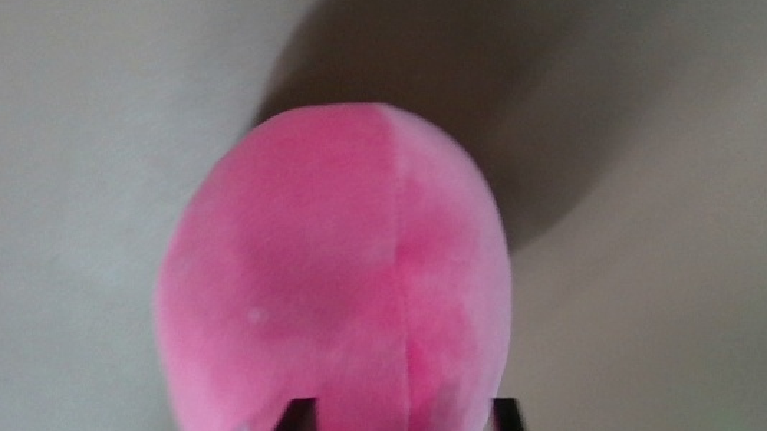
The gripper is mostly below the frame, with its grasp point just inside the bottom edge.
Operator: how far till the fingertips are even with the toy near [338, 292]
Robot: 8mm
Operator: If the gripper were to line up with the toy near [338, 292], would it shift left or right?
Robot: left
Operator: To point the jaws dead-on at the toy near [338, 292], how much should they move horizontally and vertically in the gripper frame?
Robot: left by 20mm; up by 38mm
